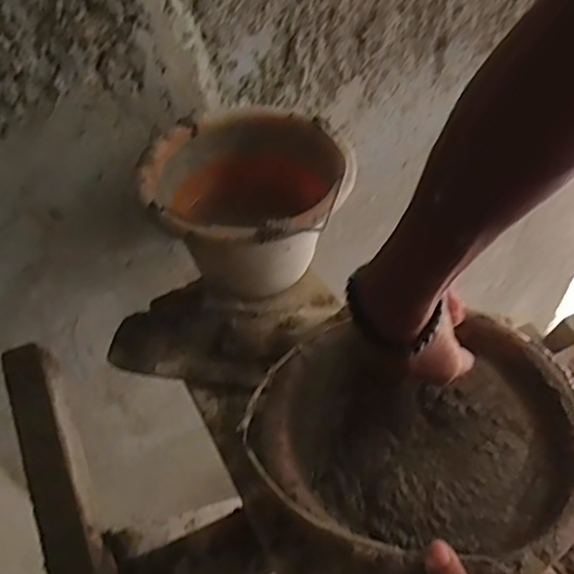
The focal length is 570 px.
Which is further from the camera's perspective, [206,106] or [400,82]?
[400,82]

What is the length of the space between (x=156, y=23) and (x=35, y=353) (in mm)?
438

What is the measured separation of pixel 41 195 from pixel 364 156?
1.797ft

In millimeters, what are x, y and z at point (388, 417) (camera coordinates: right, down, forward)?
(90, 116, 502)

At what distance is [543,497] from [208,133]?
58.5 centimetres

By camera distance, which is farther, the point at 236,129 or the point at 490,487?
the point at 236,129

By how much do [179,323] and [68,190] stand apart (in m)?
0.244

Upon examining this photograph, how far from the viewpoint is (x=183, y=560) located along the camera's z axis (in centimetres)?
61.1

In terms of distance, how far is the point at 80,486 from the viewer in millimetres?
615

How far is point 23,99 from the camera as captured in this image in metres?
0.657

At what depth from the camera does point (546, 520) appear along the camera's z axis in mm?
430

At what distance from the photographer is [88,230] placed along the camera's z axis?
830mm

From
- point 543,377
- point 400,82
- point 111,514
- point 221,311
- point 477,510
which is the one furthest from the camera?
point 111,514

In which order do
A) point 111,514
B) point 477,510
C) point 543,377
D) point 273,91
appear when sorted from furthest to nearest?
1. point 111,514
2. point 273,91
3. point 543,377
4. point 477,510

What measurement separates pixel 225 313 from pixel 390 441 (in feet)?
1.048

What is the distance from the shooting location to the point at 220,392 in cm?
66.3

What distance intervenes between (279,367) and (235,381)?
172mm

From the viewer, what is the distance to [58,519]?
0.618 metres

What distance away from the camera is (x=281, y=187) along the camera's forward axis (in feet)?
2.600

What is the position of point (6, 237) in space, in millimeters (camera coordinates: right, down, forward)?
(-383, -68, 773)

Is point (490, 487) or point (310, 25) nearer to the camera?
point (490, 487)

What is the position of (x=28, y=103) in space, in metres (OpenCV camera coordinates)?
(-0.302, -0.214, 0.661)

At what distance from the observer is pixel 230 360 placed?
0.676m
